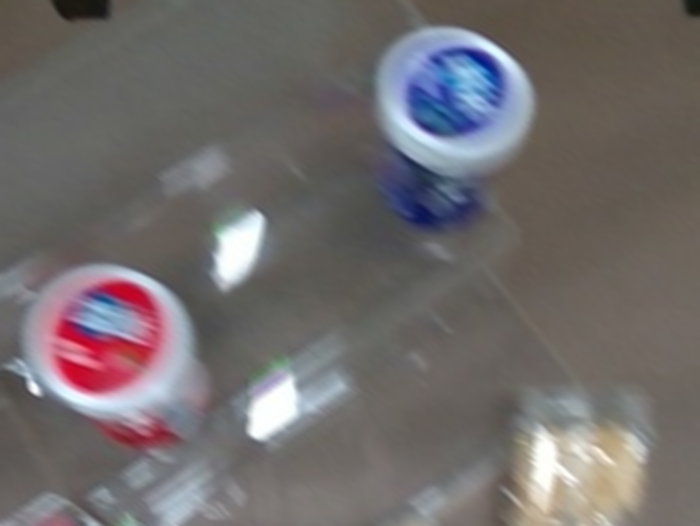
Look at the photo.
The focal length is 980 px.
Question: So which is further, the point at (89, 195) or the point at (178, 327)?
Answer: The point at (89, 195).

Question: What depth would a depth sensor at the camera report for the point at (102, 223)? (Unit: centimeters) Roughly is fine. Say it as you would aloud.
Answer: Fifty-five centimetres.

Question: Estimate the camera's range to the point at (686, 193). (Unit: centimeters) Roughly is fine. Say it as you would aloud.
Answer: Fifty-seven centimetres.

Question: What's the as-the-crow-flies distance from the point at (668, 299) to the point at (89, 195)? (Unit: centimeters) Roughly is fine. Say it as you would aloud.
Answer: Thirty-three centimetres.

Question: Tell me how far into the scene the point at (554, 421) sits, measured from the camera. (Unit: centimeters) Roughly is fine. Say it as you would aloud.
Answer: Forty-seven centimetres.

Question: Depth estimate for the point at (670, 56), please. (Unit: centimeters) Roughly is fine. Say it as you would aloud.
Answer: Sixty centimetres.

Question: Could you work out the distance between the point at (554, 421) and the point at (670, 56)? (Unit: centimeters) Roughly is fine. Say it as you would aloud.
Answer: Twenty-five centimetres.

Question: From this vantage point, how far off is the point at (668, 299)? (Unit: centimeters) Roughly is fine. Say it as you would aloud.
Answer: Fifty-four centimetres.

